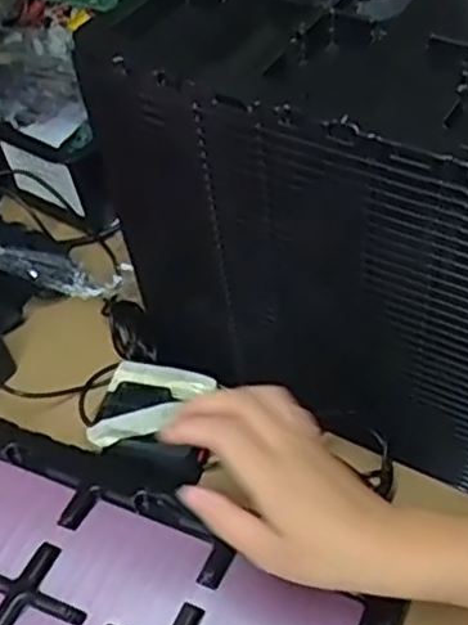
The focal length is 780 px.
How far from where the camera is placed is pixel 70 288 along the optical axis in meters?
0.683

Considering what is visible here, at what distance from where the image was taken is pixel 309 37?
1.545 feet

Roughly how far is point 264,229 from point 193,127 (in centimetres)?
7.2

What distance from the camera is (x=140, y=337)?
60.1 cm

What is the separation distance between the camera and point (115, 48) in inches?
17.85

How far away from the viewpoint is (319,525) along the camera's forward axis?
41.1cm

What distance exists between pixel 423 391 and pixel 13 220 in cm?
40.9

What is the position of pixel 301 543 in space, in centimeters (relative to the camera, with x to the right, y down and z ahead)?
(3.7, 12.4, 41.2)

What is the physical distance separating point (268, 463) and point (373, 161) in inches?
6.72

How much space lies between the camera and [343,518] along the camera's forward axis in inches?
16.16

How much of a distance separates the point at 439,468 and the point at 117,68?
1.100 feet

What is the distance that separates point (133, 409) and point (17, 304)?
0.618ft

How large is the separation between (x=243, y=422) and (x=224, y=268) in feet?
0.417

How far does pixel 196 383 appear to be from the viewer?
575 mm

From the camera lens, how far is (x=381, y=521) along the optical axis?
41.4 centimetres

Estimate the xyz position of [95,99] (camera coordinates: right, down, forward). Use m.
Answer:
(-0.080, -0.125, 0.480)

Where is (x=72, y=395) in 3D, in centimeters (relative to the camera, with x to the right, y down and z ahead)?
(-12.0, 6.4, 60.1)

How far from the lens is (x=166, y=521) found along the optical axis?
1.730 feet
